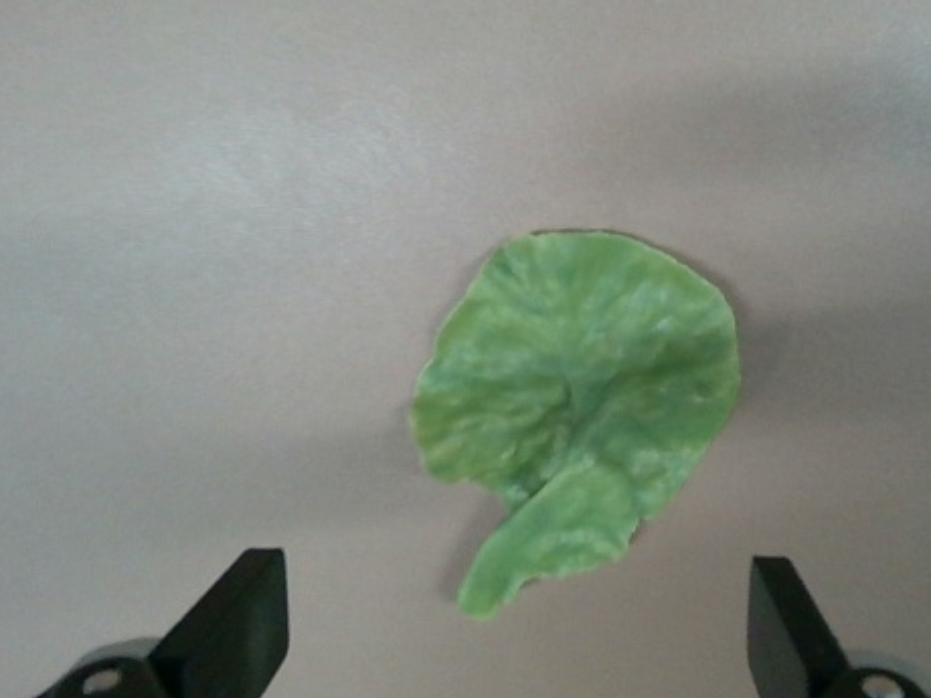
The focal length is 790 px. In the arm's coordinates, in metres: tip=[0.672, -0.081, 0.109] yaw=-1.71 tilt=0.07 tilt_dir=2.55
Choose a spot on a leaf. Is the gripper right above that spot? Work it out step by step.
Leaf: at (577, 381)
Going straight down, the gripper lands at: (548, 430)
Gap right in the picture ≈ 0.011 m
Gap up in the picture ≈ 0.018 m
Picture right, in the arm's axes = (cos(yaw), sin(yaw)) = (cos(-1.71), sin(-1.71)) = (-0.139, -0.990)
Picture up, in the arm's axes = (-sin(yaw), cos(yaw)) = (0.990, -0.139)
Move = gap right · picture right + gap up · picture up = 0.011 · (-0.139, -0.990) + 0.018 · (0.990, -0.139) = (0.016, -0.013) m
New position = tip + move = (0.672, -0.081) + (0.016, -0.013) = (0.688, -0.094) m
Distance to move = √(0.016² + (-0.013)²) = 0.021 m
Lined up (within 0.02 m)? 0.021 ≥ 0.02, so no
